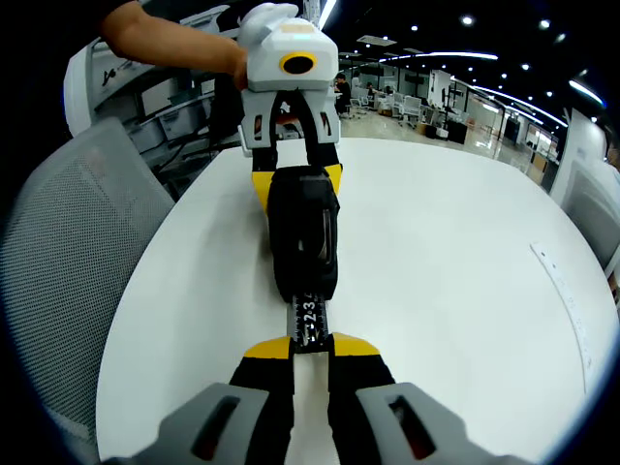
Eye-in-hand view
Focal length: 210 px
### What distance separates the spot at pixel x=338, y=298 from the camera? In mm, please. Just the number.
162

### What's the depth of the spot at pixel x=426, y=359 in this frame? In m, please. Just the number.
0.116

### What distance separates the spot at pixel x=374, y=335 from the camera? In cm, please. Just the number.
13.6

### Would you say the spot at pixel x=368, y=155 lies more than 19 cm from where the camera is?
Yes

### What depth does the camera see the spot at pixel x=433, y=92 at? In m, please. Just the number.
3.600

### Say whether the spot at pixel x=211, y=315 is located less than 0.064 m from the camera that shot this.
No

